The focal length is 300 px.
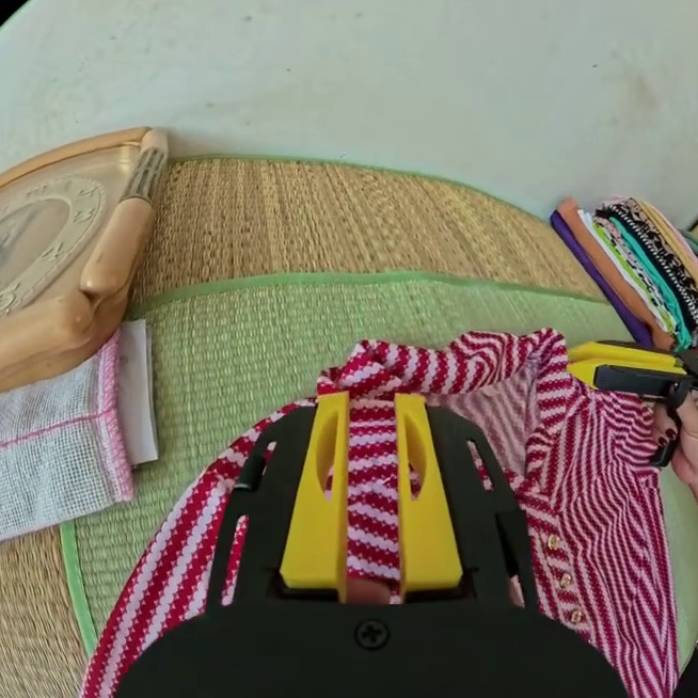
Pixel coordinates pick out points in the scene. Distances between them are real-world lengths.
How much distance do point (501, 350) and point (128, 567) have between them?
46.0 cm

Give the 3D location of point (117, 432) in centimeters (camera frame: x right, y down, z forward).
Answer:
(-19.4, 5.9, 20.2)

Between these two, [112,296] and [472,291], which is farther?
[472,291]

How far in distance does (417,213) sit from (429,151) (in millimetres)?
244

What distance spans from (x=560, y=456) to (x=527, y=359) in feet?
0.480

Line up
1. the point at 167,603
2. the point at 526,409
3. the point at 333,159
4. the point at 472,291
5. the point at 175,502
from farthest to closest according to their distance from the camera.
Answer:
the point at 333,159, the point at 472,291, the point at 526,409, the point at 175,502, the point at 167,603

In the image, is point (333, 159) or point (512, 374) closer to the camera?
point (512, 374)

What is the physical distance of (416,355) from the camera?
30.5 cm

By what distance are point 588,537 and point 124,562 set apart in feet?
1.762

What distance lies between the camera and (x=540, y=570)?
9.03 inches

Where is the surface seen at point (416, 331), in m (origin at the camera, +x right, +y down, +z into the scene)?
(0.088, -0.024, 0.388)

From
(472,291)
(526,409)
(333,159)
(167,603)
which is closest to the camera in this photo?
(167,603)

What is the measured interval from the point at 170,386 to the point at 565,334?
67.4 centimetres

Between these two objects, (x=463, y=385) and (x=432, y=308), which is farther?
(x=432, y=308)

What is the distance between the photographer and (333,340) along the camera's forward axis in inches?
13.48

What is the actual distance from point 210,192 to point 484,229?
0.572 m

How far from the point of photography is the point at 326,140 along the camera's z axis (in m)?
0.578

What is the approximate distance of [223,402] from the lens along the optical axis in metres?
0.269

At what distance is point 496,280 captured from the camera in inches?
21.02

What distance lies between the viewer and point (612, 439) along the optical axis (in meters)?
0.384

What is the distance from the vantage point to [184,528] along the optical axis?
0.188 m

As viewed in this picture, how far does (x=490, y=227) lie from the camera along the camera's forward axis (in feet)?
2.186

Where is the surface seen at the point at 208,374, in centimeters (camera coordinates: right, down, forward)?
(-13.9, 2.0, 28.0)
